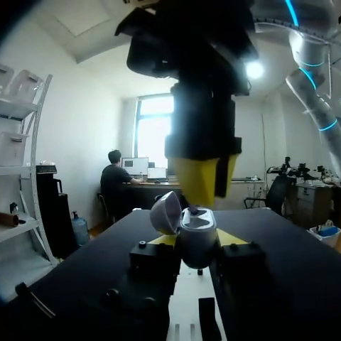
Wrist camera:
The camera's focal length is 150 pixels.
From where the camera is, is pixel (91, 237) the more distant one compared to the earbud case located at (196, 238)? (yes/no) Yes.
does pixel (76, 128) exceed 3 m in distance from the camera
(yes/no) No.
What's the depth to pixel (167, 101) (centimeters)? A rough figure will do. The depth is 301 cm.
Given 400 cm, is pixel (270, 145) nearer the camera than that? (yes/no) Yes.
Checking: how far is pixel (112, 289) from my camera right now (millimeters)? Maybe 187 mm.
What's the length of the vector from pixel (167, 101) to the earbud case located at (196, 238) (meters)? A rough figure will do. ~3.30 m
